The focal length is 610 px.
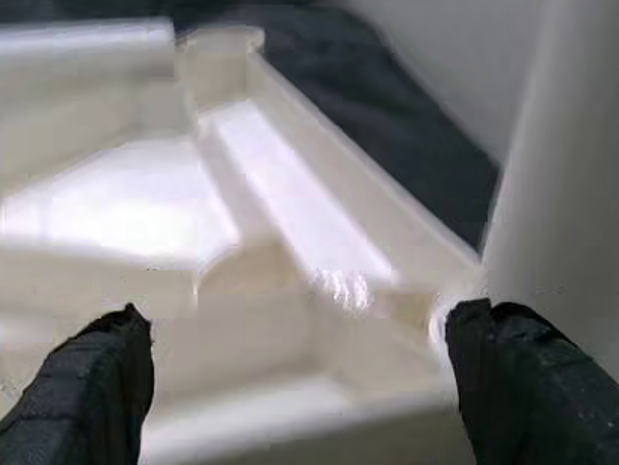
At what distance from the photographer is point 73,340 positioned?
0.289 feet

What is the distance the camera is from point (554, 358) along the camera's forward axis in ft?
0.264

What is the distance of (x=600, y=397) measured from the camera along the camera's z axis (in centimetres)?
7.3

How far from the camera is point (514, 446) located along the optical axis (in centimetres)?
8.1

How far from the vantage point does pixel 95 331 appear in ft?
0.297

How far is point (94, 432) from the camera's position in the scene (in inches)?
2.78

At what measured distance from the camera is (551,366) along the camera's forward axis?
79mm

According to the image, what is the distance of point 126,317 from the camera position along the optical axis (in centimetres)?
9.7
